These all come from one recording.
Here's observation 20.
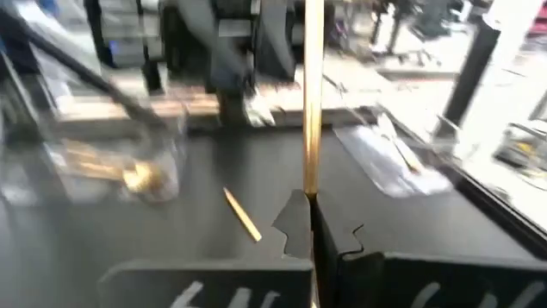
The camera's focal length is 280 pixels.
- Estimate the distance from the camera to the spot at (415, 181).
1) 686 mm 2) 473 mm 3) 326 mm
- 2)
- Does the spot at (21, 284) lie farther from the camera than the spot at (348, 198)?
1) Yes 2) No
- 2)
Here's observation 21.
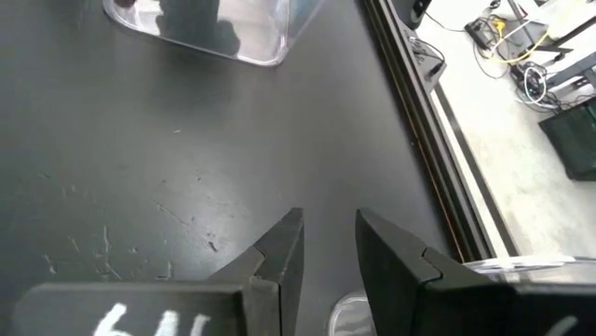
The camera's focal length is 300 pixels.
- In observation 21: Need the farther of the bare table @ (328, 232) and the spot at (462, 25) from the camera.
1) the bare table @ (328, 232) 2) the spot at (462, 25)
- 2)
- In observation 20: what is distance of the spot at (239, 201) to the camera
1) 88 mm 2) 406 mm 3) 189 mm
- 2)
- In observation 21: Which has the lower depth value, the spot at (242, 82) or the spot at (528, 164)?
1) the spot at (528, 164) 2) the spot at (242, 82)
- 2)
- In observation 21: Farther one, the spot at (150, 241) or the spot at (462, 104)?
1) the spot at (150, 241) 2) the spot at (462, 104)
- 2)
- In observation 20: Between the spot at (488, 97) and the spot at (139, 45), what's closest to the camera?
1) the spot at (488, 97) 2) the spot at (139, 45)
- 2)
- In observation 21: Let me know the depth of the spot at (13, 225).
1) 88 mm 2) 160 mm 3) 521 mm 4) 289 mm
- 2)
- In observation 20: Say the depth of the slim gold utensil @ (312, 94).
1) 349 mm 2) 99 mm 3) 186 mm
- 2)
